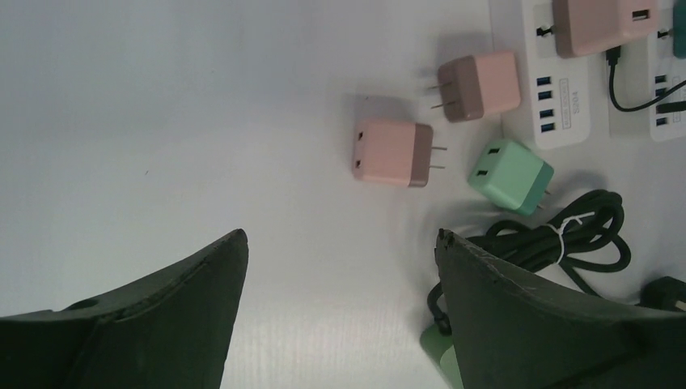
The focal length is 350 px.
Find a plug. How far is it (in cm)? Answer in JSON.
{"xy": [477, 77], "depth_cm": 22.4}
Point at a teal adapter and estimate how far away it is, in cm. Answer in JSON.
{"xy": [510, 177], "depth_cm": 24.0}
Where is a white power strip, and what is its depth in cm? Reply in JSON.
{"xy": [548, 123], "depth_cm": 23.8}
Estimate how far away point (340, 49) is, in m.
0.226
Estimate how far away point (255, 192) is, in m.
0.224
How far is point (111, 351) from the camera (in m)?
0.062
